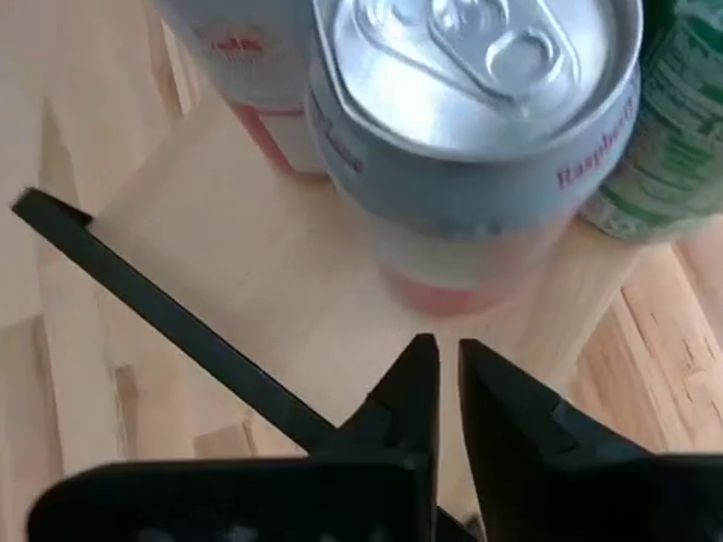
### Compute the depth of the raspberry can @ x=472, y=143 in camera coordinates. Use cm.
The depth is 7.6 cm.

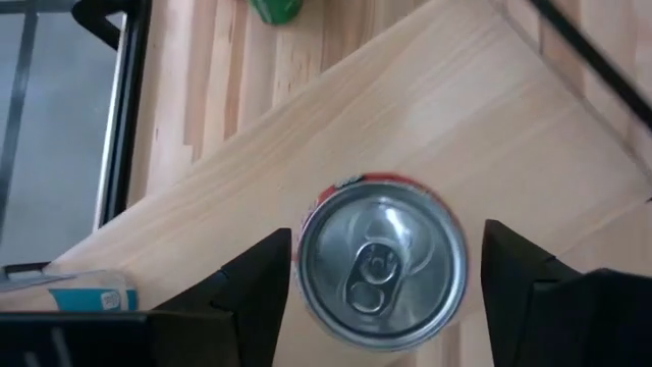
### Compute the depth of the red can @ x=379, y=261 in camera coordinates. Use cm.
The depth is 10.0 cm.

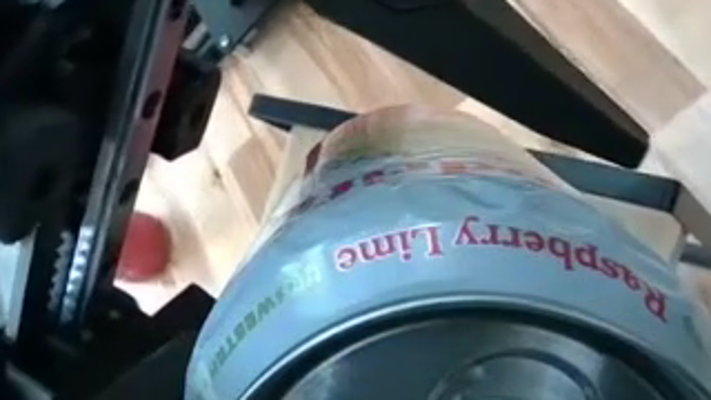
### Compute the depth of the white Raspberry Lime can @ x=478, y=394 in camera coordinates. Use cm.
The depth is 7.3 cm.

